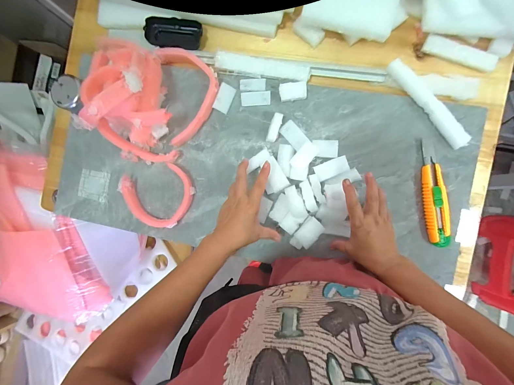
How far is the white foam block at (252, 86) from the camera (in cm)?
46.3
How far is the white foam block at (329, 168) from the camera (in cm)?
43.0
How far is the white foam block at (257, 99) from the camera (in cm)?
46.3
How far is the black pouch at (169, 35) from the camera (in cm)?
48.1
